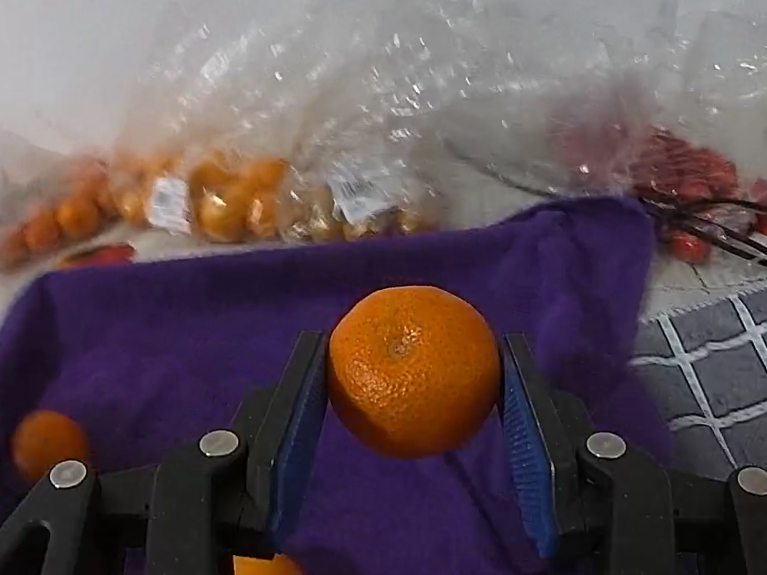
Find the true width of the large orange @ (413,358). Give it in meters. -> About 0.04 m.
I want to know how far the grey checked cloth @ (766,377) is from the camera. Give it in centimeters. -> About 19 cm.
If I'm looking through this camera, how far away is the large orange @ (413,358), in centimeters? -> About 10 cm.
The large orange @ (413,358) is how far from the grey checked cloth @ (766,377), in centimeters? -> About 19 cm.
